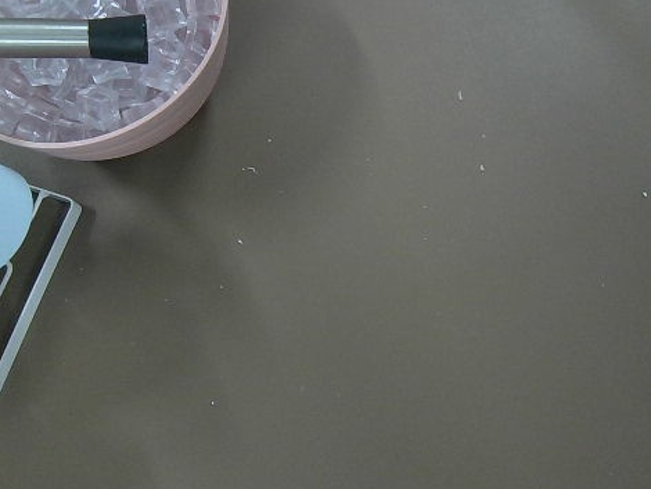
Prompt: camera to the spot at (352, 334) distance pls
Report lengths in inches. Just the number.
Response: 17.1

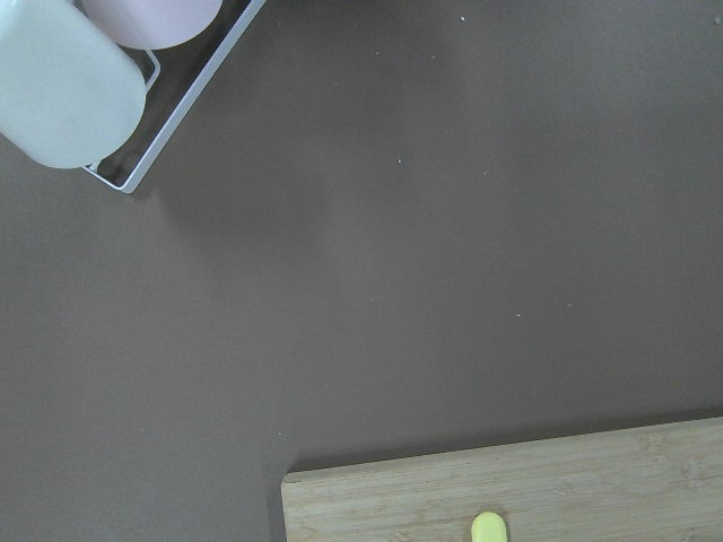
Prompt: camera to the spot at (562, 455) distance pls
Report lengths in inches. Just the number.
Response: 13.2

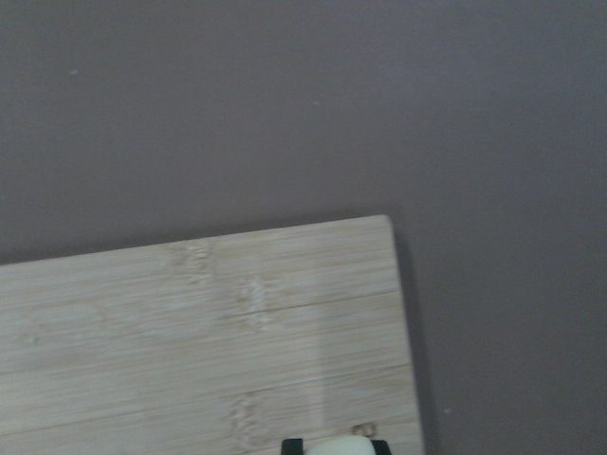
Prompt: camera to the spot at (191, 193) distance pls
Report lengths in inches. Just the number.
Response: 7.8

